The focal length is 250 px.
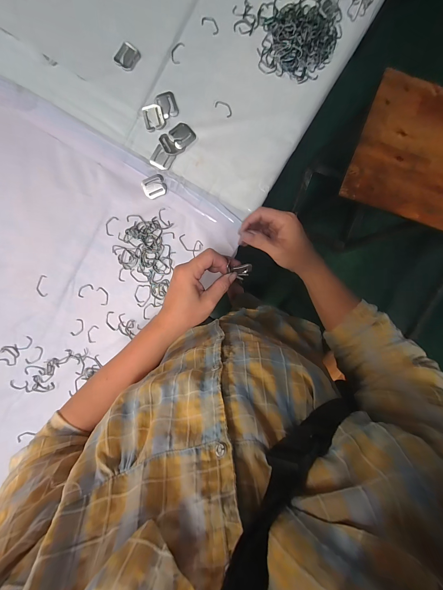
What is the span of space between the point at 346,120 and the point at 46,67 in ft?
3.215

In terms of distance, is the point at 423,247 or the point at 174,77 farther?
the point at 423,247

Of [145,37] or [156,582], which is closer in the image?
[156,582]

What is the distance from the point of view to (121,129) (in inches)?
16.72

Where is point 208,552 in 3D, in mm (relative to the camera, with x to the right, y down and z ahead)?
(-8, 153, 146)

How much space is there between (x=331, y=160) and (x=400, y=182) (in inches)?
19.77

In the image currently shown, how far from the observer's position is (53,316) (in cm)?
45.3

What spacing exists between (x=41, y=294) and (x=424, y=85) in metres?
0.930

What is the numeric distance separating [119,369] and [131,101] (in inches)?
17.28

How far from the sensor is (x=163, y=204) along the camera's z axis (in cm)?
43.5

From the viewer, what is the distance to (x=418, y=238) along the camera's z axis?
113.4cm

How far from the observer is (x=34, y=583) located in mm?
135

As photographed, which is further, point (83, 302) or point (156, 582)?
point (83, 302)

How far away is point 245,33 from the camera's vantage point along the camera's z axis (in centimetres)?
40.8

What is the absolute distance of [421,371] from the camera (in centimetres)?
28.1

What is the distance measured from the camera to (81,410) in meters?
0.294

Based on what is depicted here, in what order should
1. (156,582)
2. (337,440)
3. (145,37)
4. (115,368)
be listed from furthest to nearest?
(145,37) > (115,368) > (337,440) > (156,582)

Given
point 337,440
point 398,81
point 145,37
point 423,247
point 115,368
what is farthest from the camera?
point 423,247

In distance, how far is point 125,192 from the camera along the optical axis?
1.416ft

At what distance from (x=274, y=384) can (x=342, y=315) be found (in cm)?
15.6

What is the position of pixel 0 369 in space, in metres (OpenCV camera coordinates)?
(-0.414, 0.140, 0.461)

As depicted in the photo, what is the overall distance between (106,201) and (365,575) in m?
0.514

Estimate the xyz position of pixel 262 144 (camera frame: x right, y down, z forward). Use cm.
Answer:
(7.0, -26.0, 42.4)
